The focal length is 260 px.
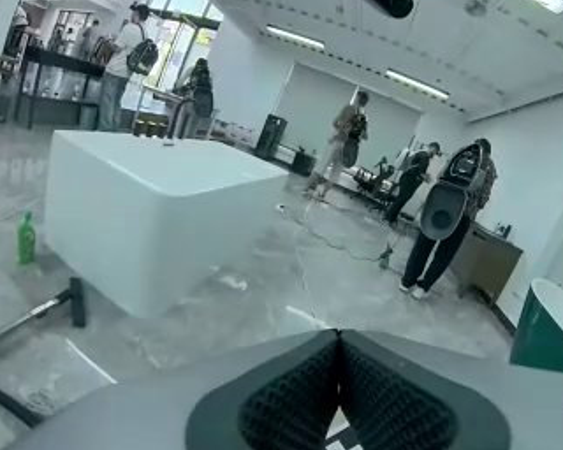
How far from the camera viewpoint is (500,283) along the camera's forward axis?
2.287 m

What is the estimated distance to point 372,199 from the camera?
5361 millimetres

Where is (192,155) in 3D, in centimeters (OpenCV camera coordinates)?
(-54.2, -40.9, 157.8)

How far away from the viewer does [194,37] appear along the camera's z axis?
16.436 ft

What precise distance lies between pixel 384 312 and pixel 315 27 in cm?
464.4

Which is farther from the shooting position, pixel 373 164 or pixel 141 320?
pixel 373 164

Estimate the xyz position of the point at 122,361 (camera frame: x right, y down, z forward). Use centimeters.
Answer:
(-59.7, 49.9, 89.8)

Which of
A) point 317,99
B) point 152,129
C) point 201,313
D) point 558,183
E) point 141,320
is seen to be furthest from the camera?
point 317,99

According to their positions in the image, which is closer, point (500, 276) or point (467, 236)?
point (500, 276)

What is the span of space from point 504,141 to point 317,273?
12.177ft

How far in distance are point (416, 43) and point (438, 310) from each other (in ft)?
12.460

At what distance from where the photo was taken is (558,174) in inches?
73.32

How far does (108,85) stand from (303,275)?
337.8cm

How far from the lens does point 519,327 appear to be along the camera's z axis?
1.222 meters

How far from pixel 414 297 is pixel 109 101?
166.26 inches

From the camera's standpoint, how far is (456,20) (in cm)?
214.2

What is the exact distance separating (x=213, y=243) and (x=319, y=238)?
1.544m

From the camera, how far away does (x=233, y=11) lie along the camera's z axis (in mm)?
4366

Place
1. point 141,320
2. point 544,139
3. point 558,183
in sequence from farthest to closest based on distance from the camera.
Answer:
point 544,139
point 558,183
point 141,320

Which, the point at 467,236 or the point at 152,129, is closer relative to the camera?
the point at 152,129

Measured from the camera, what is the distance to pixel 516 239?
2.334 m

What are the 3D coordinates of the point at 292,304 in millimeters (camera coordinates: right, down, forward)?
(60, 479, 1577)

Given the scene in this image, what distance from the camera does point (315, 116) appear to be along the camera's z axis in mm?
4798
